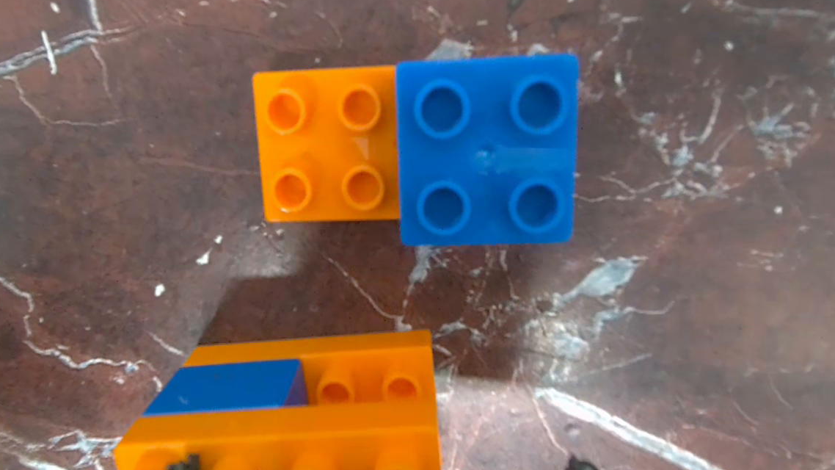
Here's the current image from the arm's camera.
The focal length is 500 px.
If a text caption were centered exactly between the blue square at [486, 125] and the orange square at [329, 164], on which side of the caption would the orange square at [329, 164] be: left or right?
left
Starting at the blue brick at [246, 385] and applying the offset to the blue square at [486, 125] twice, on which side of the blue square at [486, 125] do you land, left or right?
right
If this photo were mirrored left to right, would the blue brick at [246, 385] end up on the left half?
no
